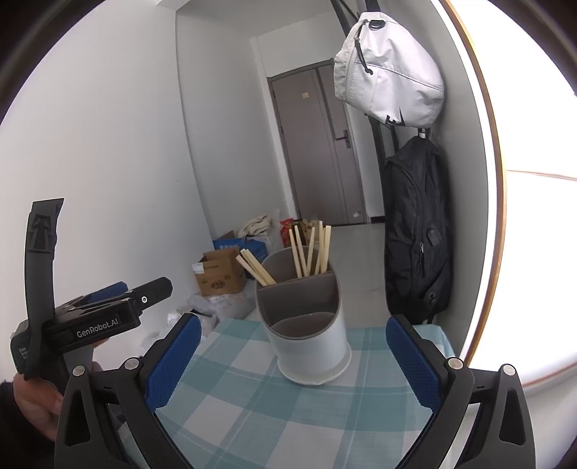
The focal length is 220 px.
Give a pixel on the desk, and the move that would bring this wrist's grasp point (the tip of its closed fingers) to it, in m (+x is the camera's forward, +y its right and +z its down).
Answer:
(231,404), offset (0.131, -0.096, 0.192)

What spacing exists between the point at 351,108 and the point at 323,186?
0.992m

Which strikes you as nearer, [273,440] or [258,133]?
[273,440]

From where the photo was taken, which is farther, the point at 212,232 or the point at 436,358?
the point at 212,232

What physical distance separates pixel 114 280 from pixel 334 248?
169.0 cm

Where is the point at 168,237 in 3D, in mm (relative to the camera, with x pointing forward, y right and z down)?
(1126, -726, -68)

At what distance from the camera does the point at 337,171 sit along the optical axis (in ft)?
7.894

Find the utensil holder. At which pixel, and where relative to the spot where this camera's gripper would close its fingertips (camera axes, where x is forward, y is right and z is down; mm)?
(310, 343), offset (116, 17, 74)

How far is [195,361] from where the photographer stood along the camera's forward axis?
0.355 m

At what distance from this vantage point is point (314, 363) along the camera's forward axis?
0.855ft

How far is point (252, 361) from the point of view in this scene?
13.68 inches

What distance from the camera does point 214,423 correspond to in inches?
8.88

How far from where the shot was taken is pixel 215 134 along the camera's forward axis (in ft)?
4.975

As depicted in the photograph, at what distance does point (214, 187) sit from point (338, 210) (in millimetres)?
1535

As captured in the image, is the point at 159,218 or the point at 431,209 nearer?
the point at 431,209

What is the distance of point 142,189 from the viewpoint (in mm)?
954

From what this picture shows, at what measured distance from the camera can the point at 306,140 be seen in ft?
7.787

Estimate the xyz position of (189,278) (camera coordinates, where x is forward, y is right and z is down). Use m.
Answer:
(1.248, -0.652, 0.177)

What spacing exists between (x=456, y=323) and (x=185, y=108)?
1.818 metres
